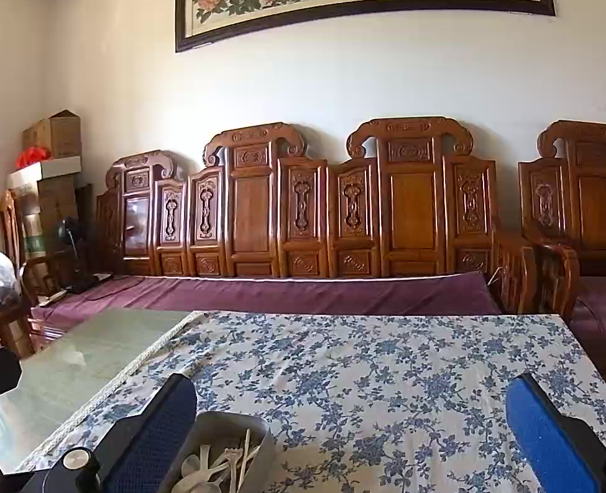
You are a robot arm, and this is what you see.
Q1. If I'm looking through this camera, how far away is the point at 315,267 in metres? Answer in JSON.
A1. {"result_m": 1.6}

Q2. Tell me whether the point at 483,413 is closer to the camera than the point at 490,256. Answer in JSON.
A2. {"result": true}

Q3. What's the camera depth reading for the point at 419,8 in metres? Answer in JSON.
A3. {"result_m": 1.4}

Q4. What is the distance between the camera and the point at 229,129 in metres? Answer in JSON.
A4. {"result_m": 1.8}

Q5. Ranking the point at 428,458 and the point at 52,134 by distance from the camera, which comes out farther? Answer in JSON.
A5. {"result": "point at 52,134"}

